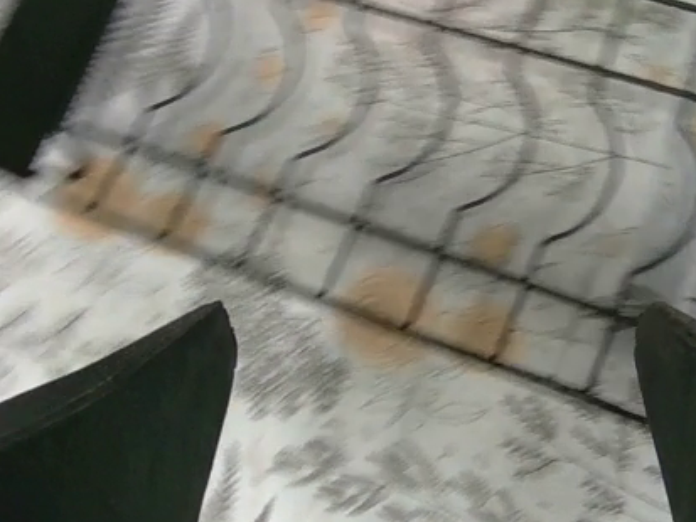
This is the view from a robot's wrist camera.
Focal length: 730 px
Q1. Depth order question: does the spot at (x=602, y=155) come after the spot at (x=90, y=175) going away from the camera? (Y/N)
A1. N

Q2. camera to the spot at (x=315, y=276) distance pls
A2. Depth: 31.5cm.

Q3. Please give distance of the spot at (x=602, y=155) from the spot at (x=558, y=192).
A3. Looks like 2.4cm.

Q4. What's the depth of the spot at (x=634, y=308) in this frame?
A4. Looks like 28.2cm.

